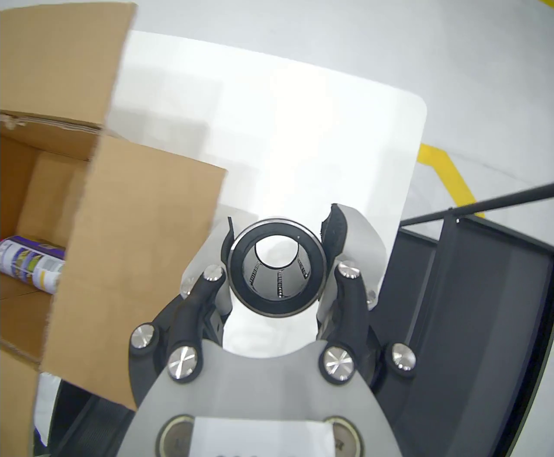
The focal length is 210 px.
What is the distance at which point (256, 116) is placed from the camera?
33.9 centimetres

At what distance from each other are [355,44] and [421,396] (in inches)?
58.80

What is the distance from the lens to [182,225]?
17.2 centimetres

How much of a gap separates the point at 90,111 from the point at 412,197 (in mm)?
1133

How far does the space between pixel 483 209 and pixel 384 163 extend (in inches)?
12.12

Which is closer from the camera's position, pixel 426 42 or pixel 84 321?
pixel 84 321

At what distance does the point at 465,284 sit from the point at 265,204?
1.853 ft

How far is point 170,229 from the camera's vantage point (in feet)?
0.563

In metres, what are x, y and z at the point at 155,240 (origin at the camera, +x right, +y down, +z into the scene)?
(-0.098, 0.017, 0.171)

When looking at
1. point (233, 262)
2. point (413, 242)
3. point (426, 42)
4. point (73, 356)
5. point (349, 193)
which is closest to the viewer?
point (233, 262)

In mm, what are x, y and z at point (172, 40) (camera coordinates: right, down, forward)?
(-185, -338, 365)

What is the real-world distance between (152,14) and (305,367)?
1.876 meters

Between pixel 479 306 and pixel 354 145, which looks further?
pixel 479 306

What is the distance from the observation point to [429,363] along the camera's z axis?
472 millimetres

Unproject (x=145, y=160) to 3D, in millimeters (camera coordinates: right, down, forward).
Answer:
(-109, -52, 175)

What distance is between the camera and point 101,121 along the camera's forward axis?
176 millimetres

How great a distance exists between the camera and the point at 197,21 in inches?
44.13

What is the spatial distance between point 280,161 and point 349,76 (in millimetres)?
192

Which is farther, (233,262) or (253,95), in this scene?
(253,95)

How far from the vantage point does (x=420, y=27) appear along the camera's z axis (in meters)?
1.030

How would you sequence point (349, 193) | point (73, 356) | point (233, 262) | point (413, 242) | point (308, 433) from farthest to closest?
point (413, 242) > point (349, 193) > point (73, 356) > point (233, 262) > point (308, 433)

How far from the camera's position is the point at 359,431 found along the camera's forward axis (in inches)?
1.78

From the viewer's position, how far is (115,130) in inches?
13.88
